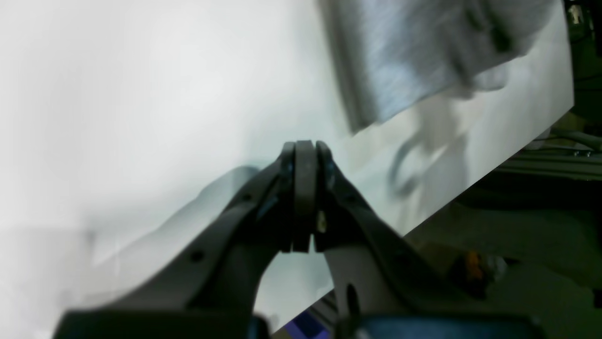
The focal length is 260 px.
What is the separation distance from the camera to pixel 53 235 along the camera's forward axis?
0.360ft

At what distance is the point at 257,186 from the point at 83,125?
8.7cm

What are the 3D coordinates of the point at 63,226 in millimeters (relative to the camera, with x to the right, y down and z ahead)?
(-107, 24, 111)

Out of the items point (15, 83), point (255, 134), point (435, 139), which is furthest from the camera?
point (435, 139)

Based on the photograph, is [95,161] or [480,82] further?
[480,82]

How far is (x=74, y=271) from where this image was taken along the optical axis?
115 mm

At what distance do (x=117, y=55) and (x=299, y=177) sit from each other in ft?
0.334

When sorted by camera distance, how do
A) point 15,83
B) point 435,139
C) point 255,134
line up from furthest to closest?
point 435,139 → point 255,134 → point 15,83

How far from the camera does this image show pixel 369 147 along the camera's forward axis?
206 millimetres

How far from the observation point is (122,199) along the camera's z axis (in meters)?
0.122

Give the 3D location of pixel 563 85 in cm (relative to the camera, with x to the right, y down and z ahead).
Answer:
(48.4, -16.3, 47.2)

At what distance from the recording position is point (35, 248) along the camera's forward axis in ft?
0.351

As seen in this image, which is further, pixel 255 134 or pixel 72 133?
pixel 255 134

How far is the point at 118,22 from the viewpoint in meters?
0.114

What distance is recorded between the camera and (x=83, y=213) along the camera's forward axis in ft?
0.376

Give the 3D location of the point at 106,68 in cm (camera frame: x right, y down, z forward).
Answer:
(-9.0, -4.7, 11.4)

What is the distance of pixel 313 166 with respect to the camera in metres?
0.101

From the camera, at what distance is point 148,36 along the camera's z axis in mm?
121

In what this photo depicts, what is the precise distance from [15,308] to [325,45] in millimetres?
211

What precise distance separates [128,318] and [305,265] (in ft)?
0.495

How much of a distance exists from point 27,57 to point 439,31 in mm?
263

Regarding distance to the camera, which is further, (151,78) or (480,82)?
(480,82)

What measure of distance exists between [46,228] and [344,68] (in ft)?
0.614
